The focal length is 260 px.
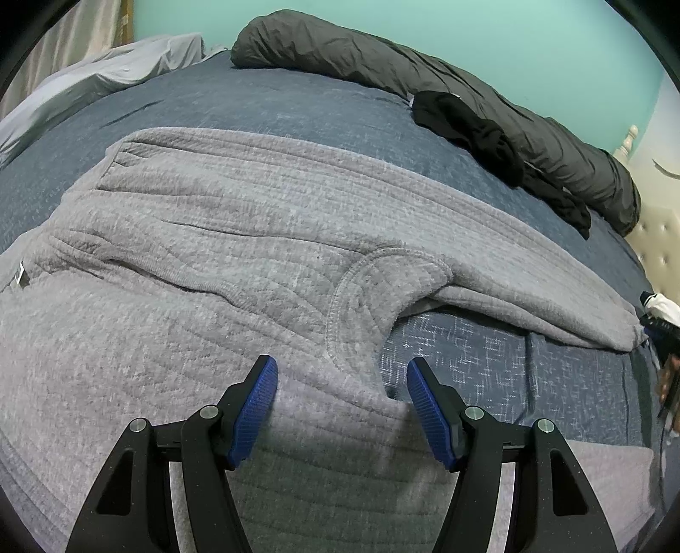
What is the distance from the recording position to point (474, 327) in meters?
0.188

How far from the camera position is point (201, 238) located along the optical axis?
0.143m

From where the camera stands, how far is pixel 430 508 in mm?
98

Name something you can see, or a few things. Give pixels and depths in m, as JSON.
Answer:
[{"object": "rolled dark grey duvet", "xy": [425, 72], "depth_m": 0.573}, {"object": "blue bedcover", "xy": [272, 106], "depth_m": 0.362}, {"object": "black garment", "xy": [480, 132], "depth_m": 0.423}]

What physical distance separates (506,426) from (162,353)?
5.51 inches

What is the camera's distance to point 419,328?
176 millimetres

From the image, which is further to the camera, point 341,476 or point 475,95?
point 475,95

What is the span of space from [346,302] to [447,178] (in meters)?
0.294

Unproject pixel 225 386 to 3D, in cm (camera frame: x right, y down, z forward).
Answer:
(-5.2, 4.3, 10.6)

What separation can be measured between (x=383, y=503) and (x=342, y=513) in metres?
0.021

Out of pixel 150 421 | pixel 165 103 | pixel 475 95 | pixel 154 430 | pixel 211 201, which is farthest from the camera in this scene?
pixel 475 95

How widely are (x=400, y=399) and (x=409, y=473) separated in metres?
0.047

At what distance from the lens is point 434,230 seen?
21.4 cm

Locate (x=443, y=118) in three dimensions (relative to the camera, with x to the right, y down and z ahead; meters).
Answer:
(0.236, -0.395, 0.472)

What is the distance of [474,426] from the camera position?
0.216 feet

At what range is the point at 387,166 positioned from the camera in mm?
243

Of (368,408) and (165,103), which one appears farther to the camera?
(165,103)

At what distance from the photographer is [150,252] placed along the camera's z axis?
121mm
